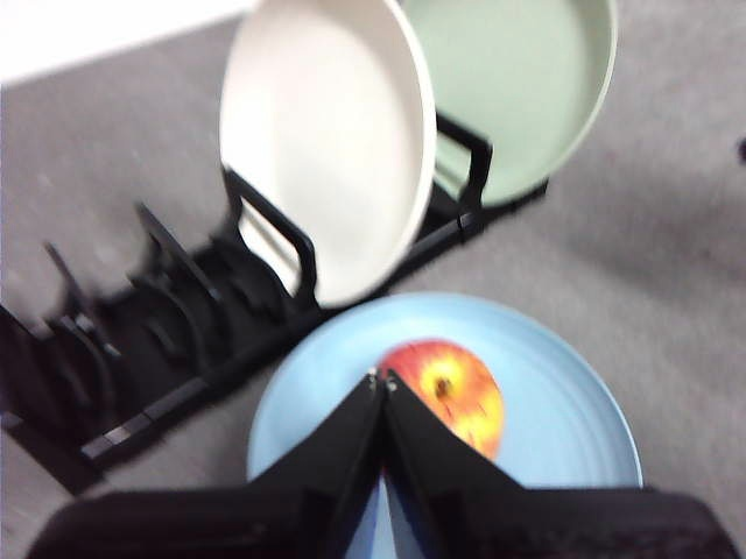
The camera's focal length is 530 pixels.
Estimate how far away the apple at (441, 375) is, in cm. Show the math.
Real span ≈ 6.3 cm
Endpoints: (402, 345), (503, 424)
Span in pixels = √((503 − 402)² + (424 − 345)²) = 128 px
Depth = focal length × real span ÷ span in pixels = 530 × 6.3 ÷ 128 = 26.1 cm
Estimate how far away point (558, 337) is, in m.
0.354
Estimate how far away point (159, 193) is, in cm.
48.4
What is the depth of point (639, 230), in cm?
42.4
